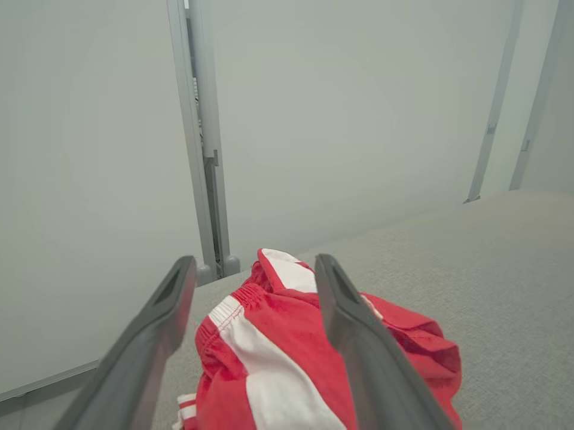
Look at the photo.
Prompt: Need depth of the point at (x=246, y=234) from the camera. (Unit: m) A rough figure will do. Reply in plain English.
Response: The camera is separated from the point at (x=246, y=234) by 0.74 m.

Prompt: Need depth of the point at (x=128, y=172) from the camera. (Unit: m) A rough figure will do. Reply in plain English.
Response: The camera is separated from the point at (x=128, y=172) by 0.53 m.

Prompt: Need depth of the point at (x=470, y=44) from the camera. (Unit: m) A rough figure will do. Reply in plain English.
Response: The camera is separated from the point at (x=470, y=44) by 0.96 m.

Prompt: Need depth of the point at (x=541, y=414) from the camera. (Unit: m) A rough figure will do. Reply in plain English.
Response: The camera is separated from the point at (x=541, y=414) by 0.21 m.

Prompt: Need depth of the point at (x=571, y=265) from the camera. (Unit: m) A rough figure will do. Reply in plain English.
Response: The camera is separated from the point at (x=571, y=265) by 0.37 m.

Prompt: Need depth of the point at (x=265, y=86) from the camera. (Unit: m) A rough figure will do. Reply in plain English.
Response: The camera is separated from the point at (x=265, y=86) by 0.63 m.

